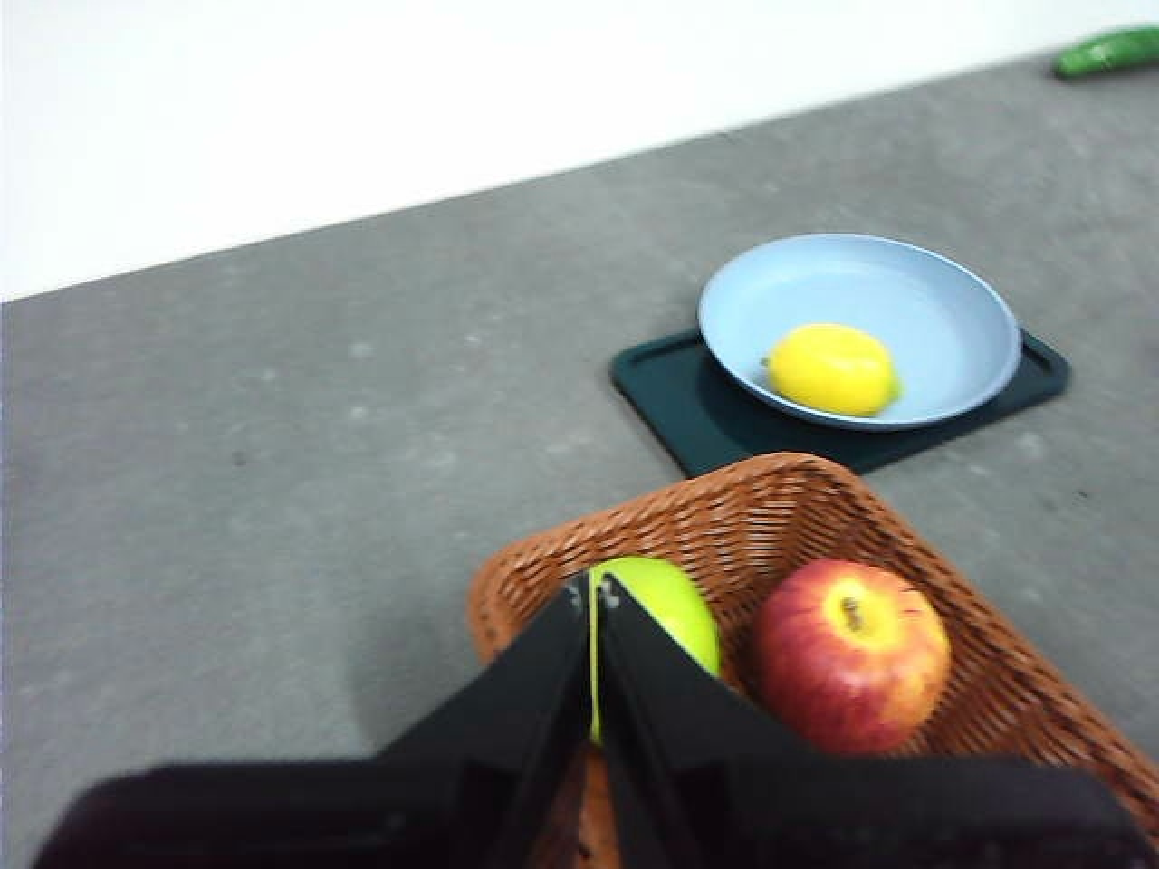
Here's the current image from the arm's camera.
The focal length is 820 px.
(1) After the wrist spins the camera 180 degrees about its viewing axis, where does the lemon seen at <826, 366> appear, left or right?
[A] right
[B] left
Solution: [B] left
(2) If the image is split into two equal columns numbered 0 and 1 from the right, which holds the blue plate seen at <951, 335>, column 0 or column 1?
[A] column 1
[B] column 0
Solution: [B] column 0
